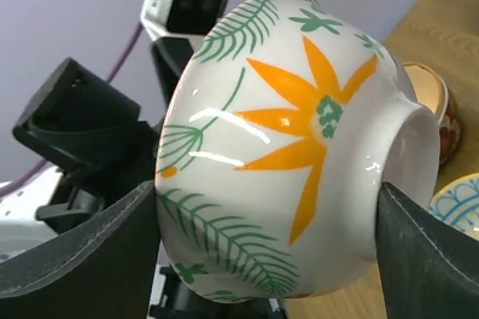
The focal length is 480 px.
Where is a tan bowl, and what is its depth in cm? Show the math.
Position in the image: (433, 94)
Edge pixels: (422, 65), (454, 149)
Apparent size = sqrt((454 - 422)^2 + (149 - 65)^2) = 90 px
Physical size: about 9.5 cm
Distance from the camera = focal length * physical size / apparent size = 480 * 9.5 / 90 = 50.7 cm
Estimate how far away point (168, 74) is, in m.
0.25
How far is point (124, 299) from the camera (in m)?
0.11
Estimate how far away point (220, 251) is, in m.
0.14
